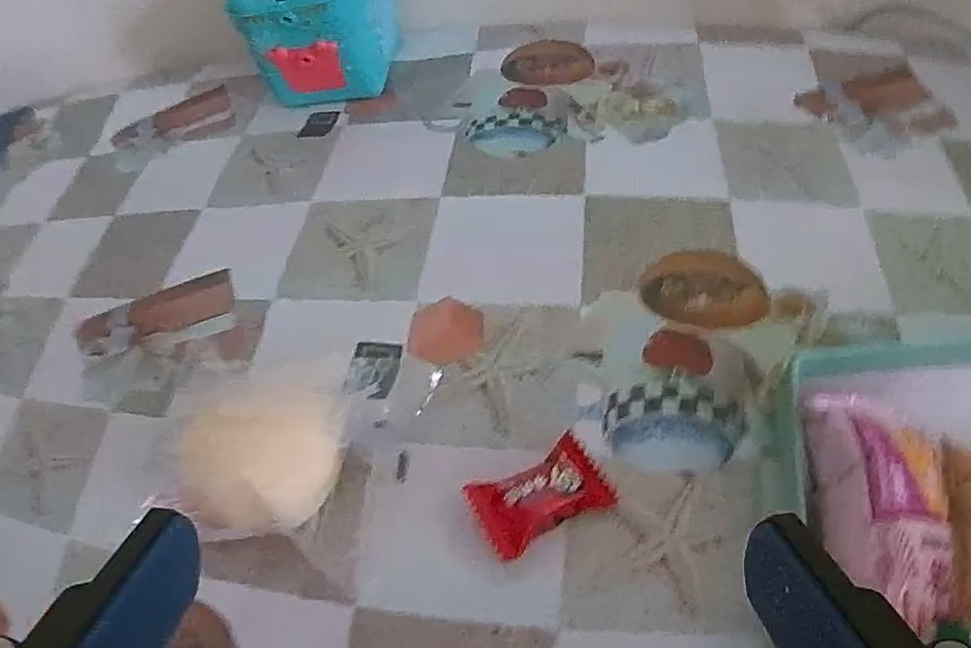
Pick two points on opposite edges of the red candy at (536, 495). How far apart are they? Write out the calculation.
Actual span ≈ 4.3 cm
Edge pixels: (481, 526), (596, 464)
Span in the image = √((596 − 481)² + (526 − 464)²) = 131 px
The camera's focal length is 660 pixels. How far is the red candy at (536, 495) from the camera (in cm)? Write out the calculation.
Distance = focal length × actual span ÷ span in the image = 660 × 4.3 ÷ 131 = 21.7 cm
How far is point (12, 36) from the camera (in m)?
0.417
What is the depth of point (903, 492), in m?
0.150
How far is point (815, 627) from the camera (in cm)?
7.6
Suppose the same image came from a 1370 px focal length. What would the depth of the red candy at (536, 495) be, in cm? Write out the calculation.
Distance = focal length × actual span ÷ span in the image = 1370 × 4.3 ÷ 131 = 45.0 cm
